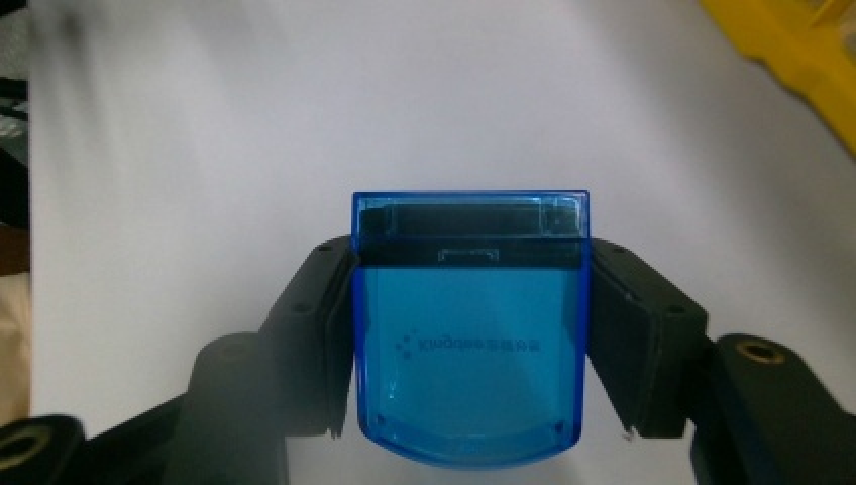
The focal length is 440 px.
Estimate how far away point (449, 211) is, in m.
0.082
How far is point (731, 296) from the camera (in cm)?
17.8
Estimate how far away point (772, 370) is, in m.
0.061
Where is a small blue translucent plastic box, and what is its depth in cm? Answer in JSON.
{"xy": [471, 277], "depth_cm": 8.4}
